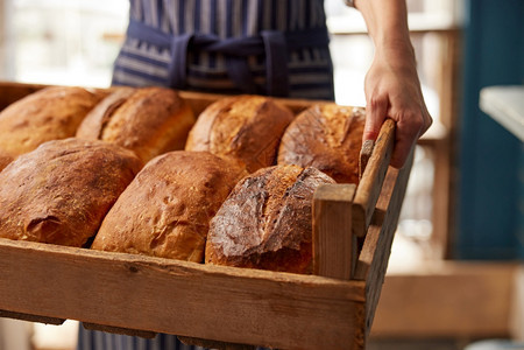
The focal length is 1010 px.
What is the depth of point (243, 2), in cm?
166.7
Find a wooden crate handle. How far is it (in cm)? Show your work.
Position in the image: (373, 177)
Endpoints: (355, 235), (389, 119)
Span in pixels = sqrt((389 - 355)^2 + (235 - 119)^2) = 121 px
Real span: about 13.4 cm
Distance from the camera = focal length * real span / span in pixels = 1010 * 13.4 / 121 = 111.9 cm
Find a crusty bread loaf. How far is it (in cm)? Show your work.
Position in the image: (169, 207)
Endpoints: (96, 249), (235, 162)
Span in pixels = sqrt((235 - 96)^2 + (249 - 162)^2) = 164 px
Real span: about 20.1 cm
Distance from the camera = focal length * real span / span in pixels = 1010 * 20.1 / 164 = 123.8 cm
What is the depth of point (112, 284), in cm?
113.4
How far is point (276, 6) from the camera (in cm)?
165.7
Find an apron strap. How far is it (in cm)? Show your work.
Position in the image: (232, 54)
Endpoints: (127, 35), (325, 44)
Span in pixels = sqrt((325 - 127)^2 + (44 - 35)^2) = 198 px
Real span: about 32.4 cm
Distance from the camera = focal length * real span / span in pixels = 1010 * 32.4 / 198 = 165.3 cm
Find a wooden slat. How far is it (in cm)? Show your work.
Position in the image: (382, 238)
Endpoints: (363, 336), (412, 152)
Span in pixels = sqrt((412 - 363)^2 + (336 - 152)^2) = 190 px
Real span: about 22.7 cm
Distance from the camera = focal length * real span / span in pixels = 1010 * 22.7 / 190 = 120.7 cm
